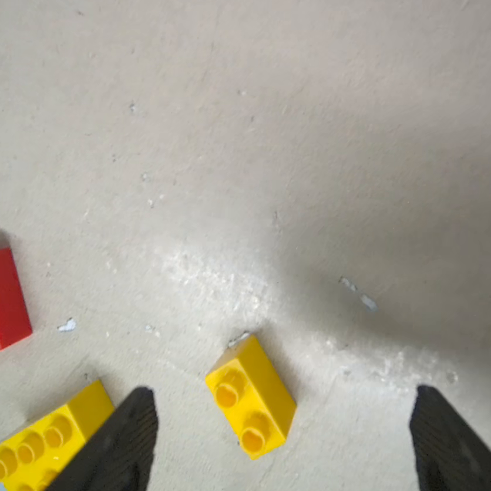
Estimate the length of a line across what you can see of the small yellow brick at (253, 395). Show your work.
Real size ~ 2.4 cm
Edges: (223, 413), (281, 379)
Apparent size = sqrt((281 - 223)**2 + (413 - 379)**2) = 67 px
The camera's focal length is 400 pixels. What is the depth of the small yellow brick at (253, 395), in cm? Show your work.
Distance = focal length * real size / apparent size = 400 * 2.4 / 67 = 14.3 cm
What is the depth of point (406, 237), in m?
0.14
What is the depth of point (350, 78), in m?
0.14
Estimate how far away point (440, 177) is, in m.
0.14
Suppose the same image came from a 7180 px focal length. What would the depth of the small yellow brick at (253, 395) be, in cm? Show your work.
Distance = focal length * real size / apparent size = 7180 * 2.4 / 67 = 257.2 cm
